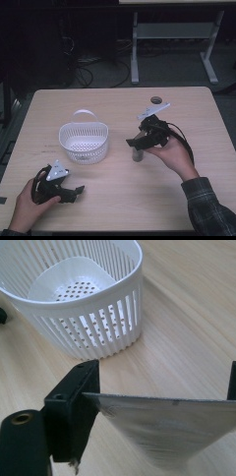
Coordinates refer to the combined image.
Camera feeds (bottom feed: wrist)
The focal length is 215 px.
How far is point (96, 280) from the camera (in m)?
0.294
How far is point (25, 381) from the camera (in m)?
0.235
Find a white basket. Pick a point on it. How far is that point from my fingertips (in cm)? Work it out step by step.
Where the fingertips would meet: pixel (160, 370), depth ≈ 11.2 cm
White basket: pixel (83, 299), depth ≈ 15.1 cm
Forward = object depth − fingertip depth = 15.1 − 11.2 = 3.9 cm
Right of the fingertips ≈ -5.1 cm
Down from the fingertips ≈ -4.8 cm
Total distance = √(forward² + right² + down²) = √(3.9² + (-5.1)² + (-4.8)²) = 8.0 cm
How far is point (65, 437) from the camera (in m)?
0.069
